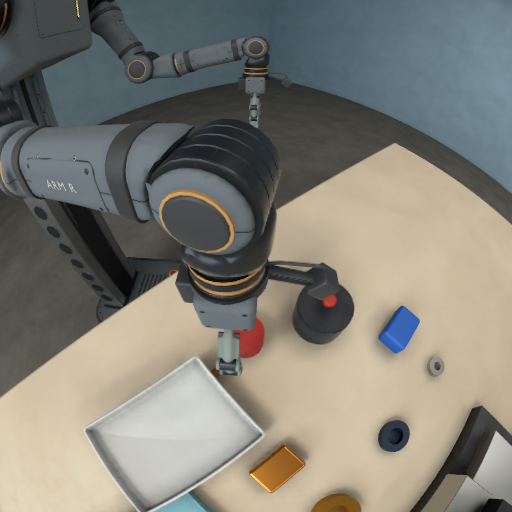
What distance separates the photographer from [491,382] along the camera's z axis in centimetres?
33.6

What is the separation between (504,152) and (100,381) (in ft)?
17.55

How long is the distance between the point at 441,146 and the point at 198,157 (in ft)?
16.08

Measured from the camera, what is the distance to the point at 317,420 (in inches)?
13.72

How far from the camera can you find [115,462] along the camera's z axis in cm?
25.0

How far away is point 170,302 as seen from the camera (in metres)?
0.49

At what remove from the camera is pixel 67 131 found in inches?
4.82

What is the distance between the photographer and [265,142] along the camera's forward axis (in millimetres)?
128

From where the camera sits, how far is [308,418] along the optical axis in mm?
352

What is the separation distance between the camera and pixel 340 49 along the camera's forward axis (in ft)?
11.65

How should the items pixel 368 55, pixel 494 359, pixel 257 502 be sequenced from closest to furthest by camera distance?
pixel 257 502 → pixel 494 359 → pixel 368 55

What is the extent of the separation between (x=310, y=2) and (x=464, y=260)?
6.11m

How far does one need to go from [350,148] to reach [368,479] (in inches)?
118.22

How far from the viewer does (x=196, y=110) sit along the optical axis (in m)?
3.38

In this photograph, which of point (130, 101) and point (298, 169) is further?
point (130, 101)

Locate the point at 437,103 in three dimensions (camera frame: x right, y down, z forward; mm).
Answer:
(3256, -2736, 2865)

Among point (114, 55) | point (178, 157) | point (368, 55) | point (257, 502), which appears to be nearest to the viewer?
point (178, 157)

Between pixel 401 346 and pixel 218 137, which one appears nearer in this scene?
pixel 218 137

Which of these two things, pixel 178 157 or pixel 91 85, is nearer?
pixel 178 157

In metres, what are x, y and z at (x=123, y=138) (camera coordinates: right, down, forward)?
(-0.073, -0.064, 0.108)

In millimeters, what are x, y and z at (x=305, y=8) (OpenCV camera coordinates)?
(1100, -5501, 3283)

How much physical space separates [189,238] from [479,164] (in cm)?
515.1

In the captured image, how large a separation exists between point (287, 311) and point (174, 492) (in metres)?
0.41
